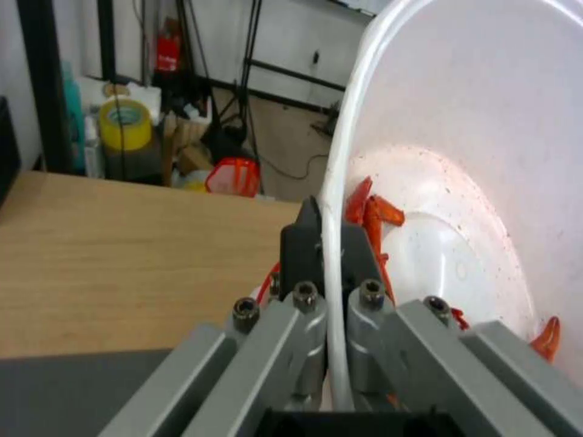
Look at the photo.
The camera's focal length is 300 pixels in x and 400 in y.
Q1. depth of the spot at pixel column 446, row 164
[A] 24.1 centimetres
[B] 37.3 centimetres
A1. [A]

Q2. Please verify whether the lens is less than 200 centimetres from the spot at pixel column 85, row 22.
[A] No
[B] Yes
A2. [B]

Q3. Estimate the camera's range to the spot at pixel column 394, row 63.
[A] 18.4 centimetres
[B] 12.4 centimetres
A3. [A]

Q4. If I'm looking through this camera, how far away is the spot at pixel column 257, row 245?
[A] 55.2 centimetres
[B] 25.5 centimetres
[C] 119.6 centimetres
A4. [A]

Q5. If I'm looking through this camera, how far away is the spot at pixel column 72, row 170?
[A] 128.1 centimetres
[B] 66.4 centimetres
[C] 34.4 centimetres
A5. [B]

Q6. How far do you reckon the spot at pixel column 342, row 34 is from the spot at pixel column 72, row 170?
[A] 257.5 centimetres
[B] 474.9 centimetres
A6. [A]

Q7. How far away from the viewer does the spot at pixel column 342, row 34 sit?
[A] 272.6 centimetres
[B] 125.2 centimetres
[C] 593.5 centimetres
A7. [A]

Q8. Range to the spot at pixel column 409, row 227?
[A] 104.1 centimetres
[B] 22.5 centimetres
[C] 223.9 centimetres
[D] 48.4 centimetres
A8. [B]

